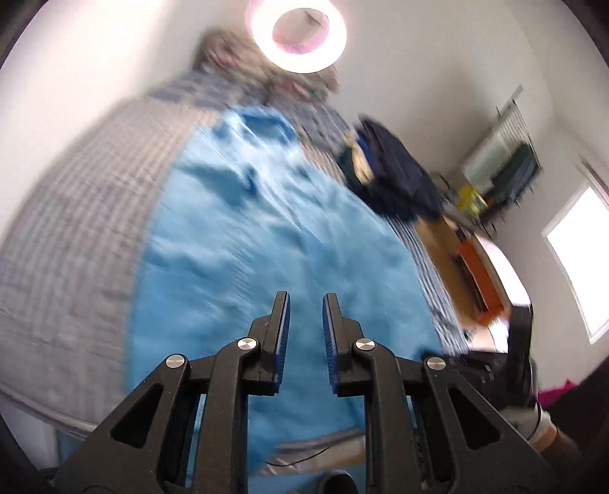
**Question:** Let me know the depth of the large light-blue garment near (243, 235).
**Answer:** Around 372 mm

**Question:** What distance is the spot at (157, 70) from the camera at?
**Answer:** Around 543 mm

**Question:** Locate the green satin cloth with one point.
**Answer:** Not in this picture

